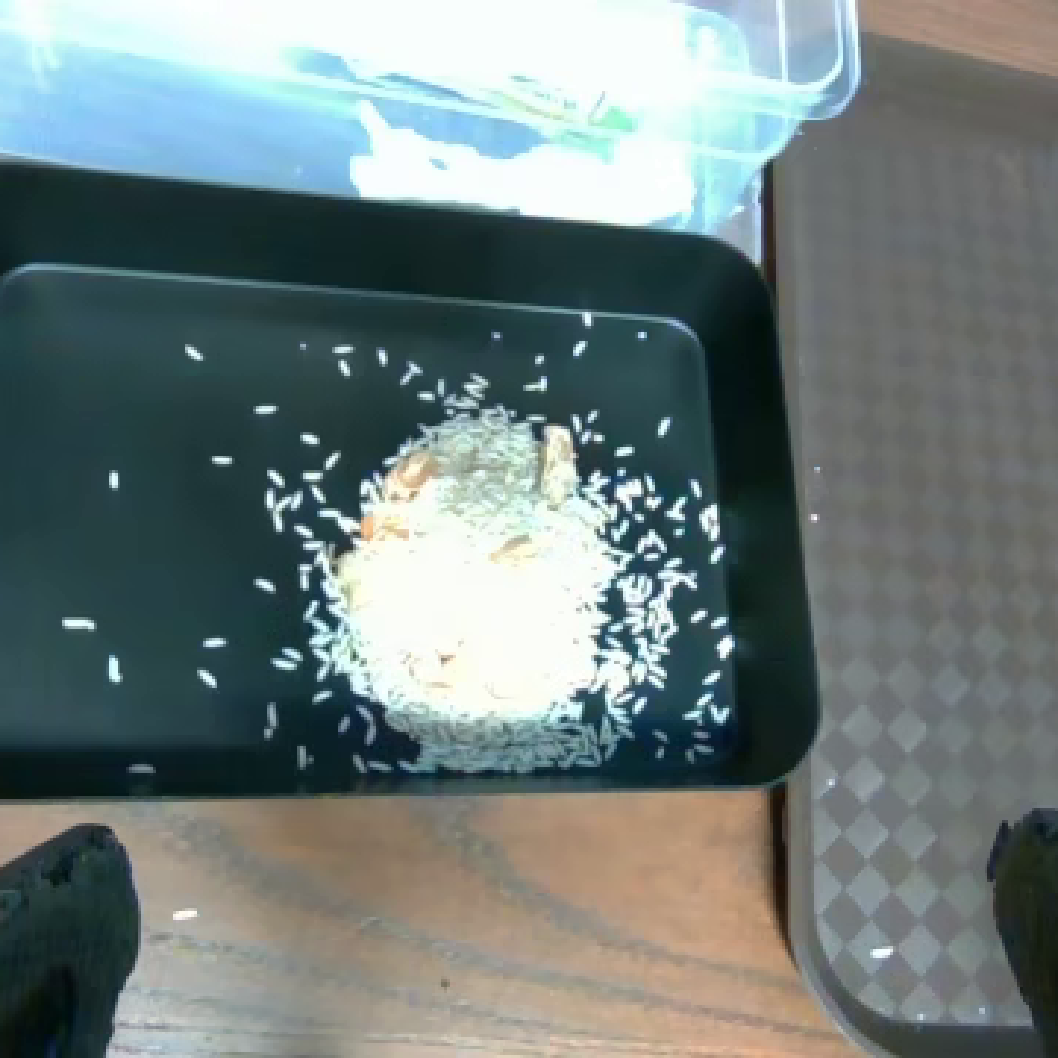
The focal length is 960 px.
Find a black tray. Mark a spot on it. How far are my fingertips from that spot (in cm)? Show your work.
Where the fingertips would meet: pixel (546, 869), depth ≈ 9.5 cm
Black tray: pixel (51, 509), depth ≈ 29.3 cm
Forward = object depth - fingertip depth = 29.3 - 9.5 = 19.8 cm
Right of the fingertips ≈ -15.5 cm
Down from the fingertips ≈ -4.0 cm
Straight-line distance = √(forward² + right² + down²) = √(19.8² + (-15.5)² + (-4.0)²) = 25.5 cm
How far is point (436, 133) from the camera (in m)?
0.302
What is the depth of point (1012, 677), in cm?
34.8
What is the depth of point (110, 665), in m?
0.283
